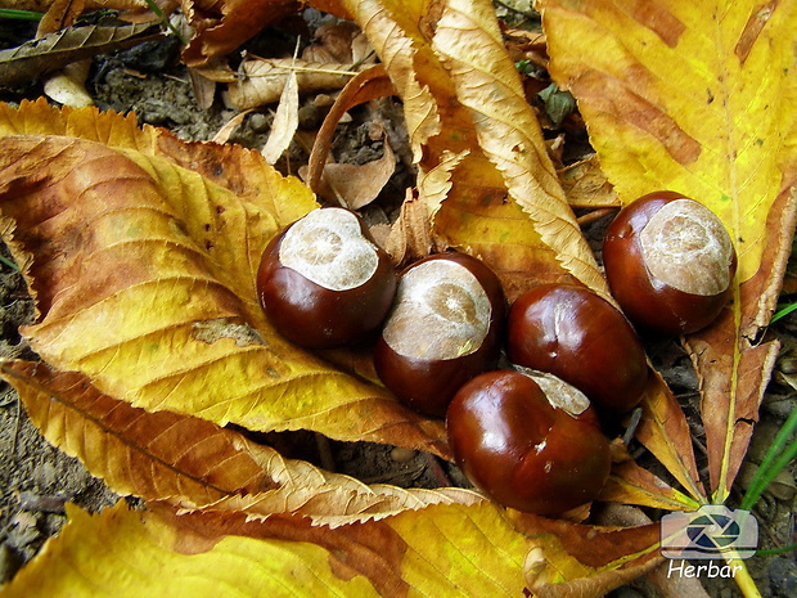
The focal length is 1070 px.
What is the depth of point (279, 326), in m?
0.21
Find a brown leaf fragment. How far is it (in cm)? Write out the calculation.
Pixel: (277, 77)
Opposite edges: (228, 89), (351, 68)
Size in the image = sqrt((351 - 228)^2 + (89 - 68)^2) = 125 px
Physical size ≈ 3.1 cm
Distance = focal length * physical size / size in the image = 1070 * 3.1 / 125 = 26.5 cm
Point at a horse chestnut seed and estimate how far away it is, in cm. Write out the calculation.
Pixel: (440, 331)
Opposite edges: (408, 405), (473, 257)
Size in the image = sqrt((473 - 408)^2 + (405 - 257)^2) = 162 px
Physical size ≈ 3.2 cm
Distance = focal length * physical size / size in the image = 1070 * 3.2 / 162 = 21.1 cm
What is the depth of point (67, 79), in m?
0.26
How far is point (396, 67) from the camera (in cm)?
23.1
